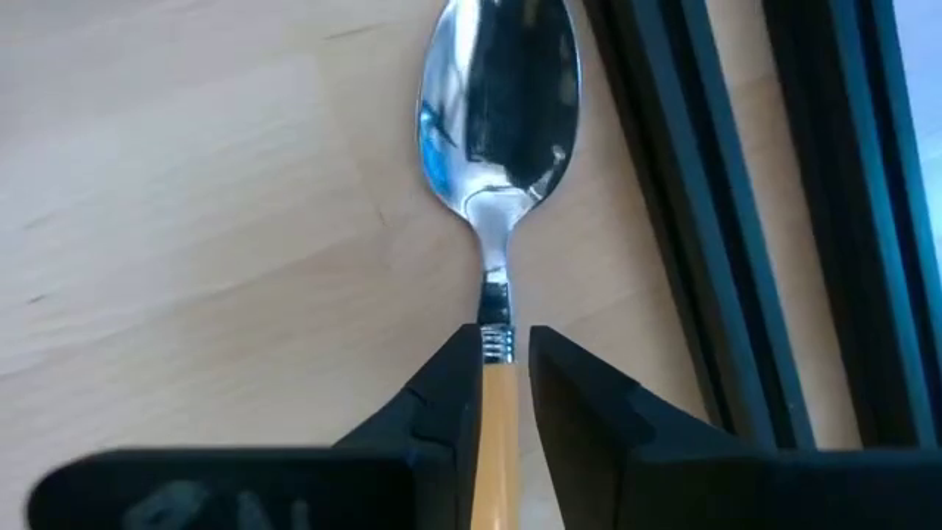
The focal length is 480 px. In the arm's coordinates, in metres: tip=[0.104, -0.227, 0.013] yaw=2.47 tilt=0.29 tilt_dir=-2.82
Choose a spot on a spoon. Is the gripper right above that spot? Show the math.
Spoon: pixel (502, 86)
Spot straight below the gripper: (493, 320)
Error right in the picture ≈ 0.002 m
Error up in the picture ≈ 0.063 m
Picture right, in the arm's axes = (cos(yaw), sin(yaw)) = (cos(2.47), sin(2.47)) = (-0.783, 0.622)
Picture up, in the arm's axes = (-sin(yaw), cos(yaw)) = (-0.622, -0.783)
Move = error right × picture right + error up × picture up = 0.002 × (-0.783, 0.622) + 0.063 × (-0.622, -0.783) = (-0.041, -0.048) m
Target = tip + move = (0.104, -0.227) + (-0.041, -0.048) = (0.063, -0.275) m
Distance to move = √((-0.041)² + (-0.048)²) = 0.063 m
Lined up (within 0.02 m)? 0.063 ≥ 0.02, so no
